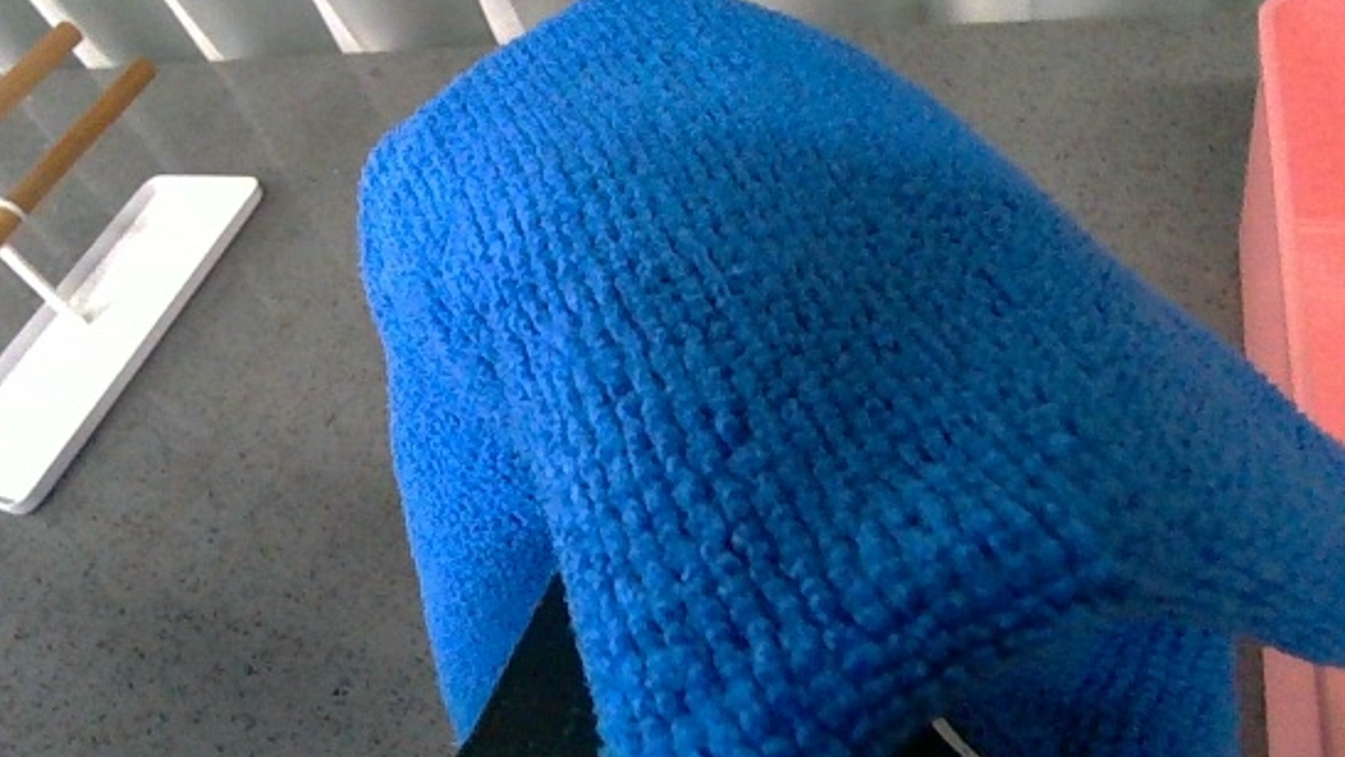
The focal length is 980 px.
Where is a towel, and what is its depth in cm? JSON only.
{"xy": [802, 355], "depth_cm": 6.7}
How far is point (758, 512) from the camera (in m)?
0.062
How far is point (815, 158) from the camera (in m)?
0.081
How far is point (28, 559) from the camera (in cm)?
49.8
